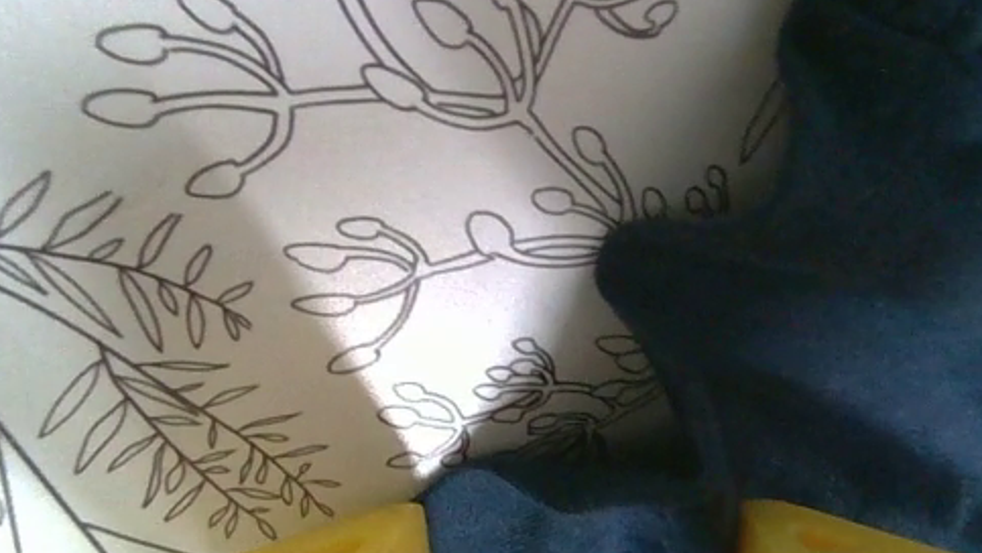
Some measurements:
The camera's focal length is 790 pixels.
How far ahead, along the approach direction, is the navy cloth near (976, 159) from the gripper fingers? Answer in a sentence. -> Along where the gripper points, the separation between its tips and the navy cloth near (976, 159) is 0.8 cm.
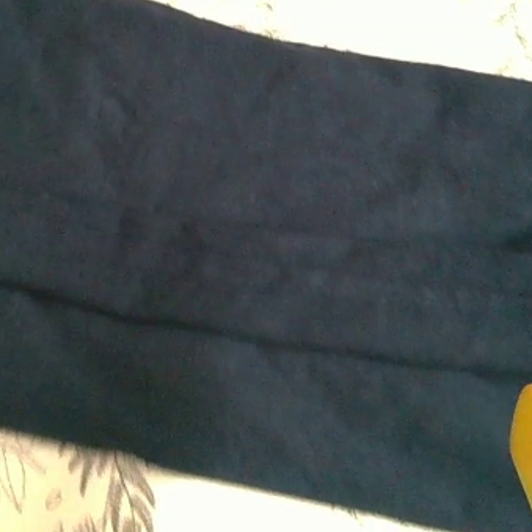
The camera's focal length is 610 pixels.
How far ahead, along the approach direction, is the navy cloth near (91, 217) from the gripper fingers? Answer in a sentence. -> Along where the gripper points, the separation between its tips and the navy cloth near (91, 217) is 12.9 cm.
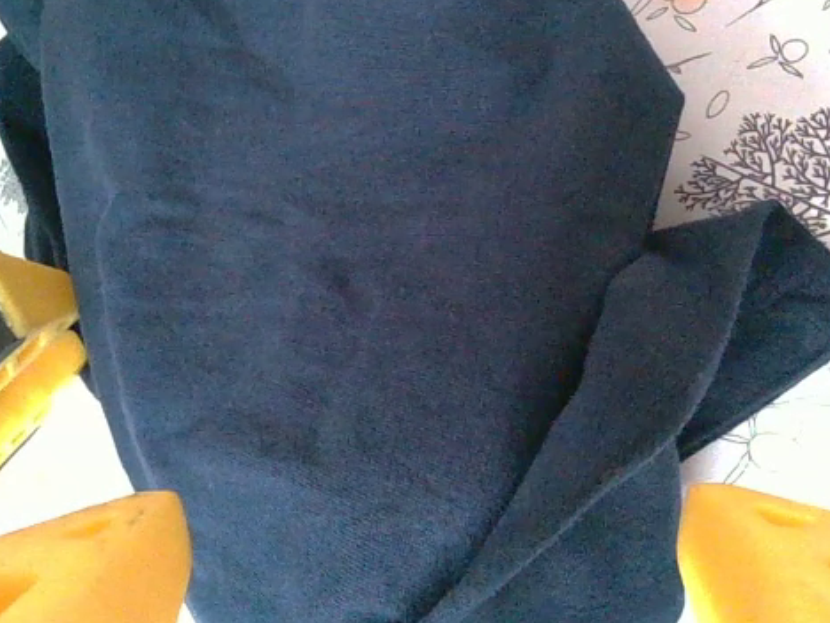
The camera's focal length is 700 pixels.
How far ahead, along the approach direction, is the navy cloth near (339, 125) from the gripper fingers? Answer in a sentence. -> Along where the gripper points, the separation between its tips and the navy cloth near (339, 125) is 10.9 cm.
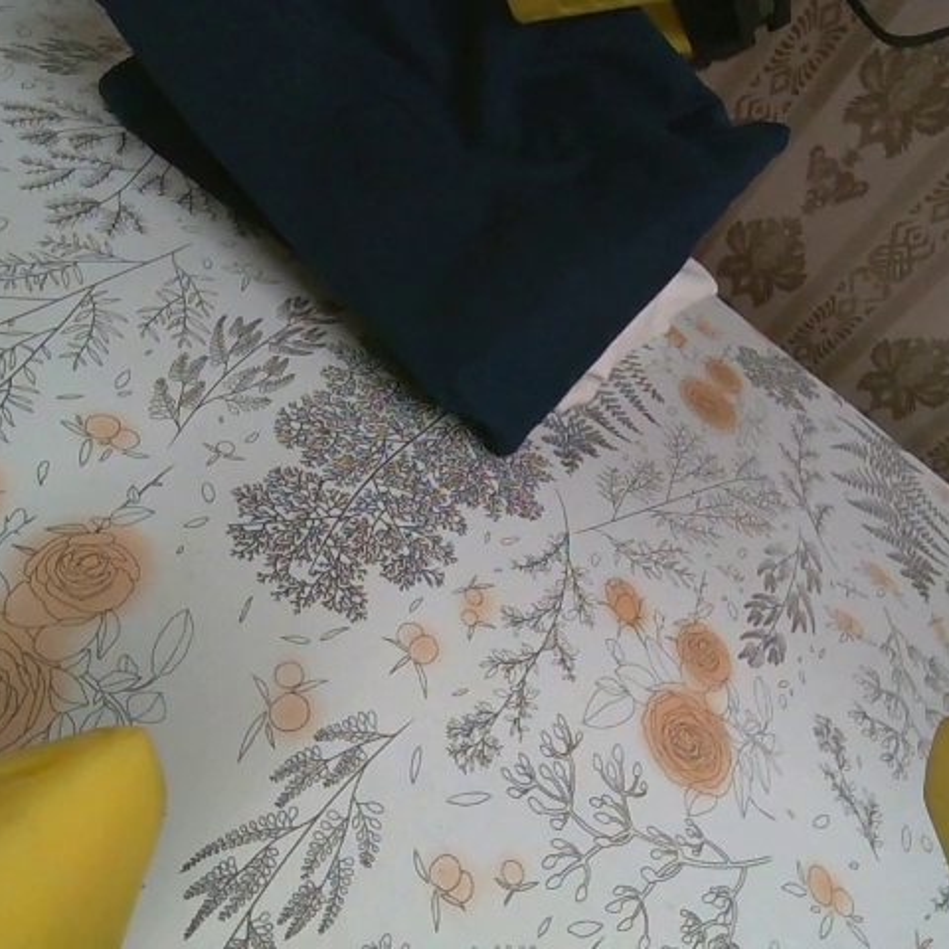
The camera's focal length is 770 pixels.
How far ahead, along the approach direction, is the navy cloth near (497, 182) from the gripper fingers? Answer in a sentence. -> Along where the gripper points, the separation between its tips and the navy cloth near (497, 182) is 26.7 cm.
